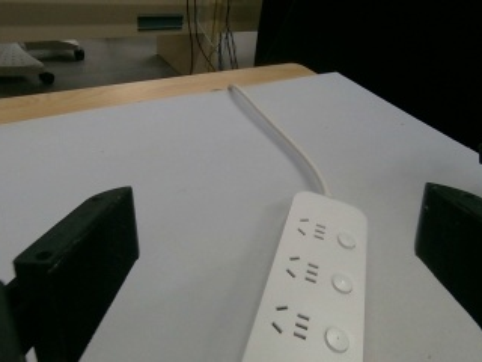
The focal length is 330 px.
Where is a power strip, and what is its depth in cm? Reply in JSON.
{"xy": [308, 328], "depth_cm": 20.0}
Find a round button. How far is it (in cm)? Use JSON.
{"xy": [336, 340], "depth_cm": 19.5}
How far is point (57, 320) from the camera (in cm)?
6.3
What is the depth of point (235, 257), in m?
0.268
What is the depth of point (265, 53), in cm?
153.7
